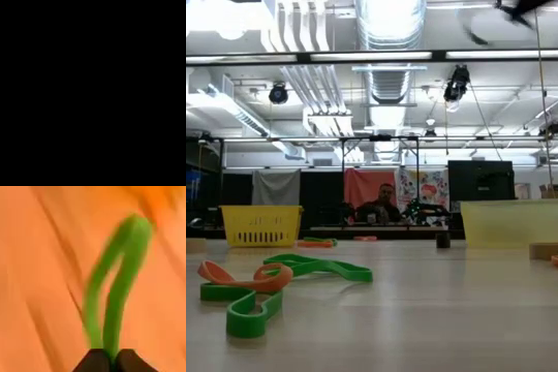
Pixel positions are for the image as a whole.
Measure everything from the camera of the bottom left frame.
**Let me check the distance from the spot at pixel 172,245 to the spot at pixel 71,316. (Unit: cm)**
As the crow flies, the spot at pixel 172,245 to the spot at pixel 71,316 is 14.8 centimetres.

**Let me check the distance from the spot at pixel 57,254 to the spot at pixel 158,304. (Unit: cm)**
As the crow flies, the spot at pixel 57,254 to the spot at pixel 158,304 is 11.4 centimetres.

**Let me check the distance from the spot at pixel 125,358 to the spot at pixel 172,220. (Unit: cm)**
As the crow flies, the spot at pixel 125,358 to the spot at pixel 172,220 is 37.2 centimetres.

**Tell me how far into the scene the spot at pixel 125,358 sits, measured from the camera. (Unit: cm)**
Looking through the camera, the spot at pixel 125,358 is about 9.7 centimetres away.

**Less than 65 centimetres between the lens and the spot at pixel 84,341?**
Yes.

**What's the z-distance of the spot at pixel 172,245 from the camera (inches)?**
The camera sees the spot at pixel 172,245 at a depth of 16.9 inches.

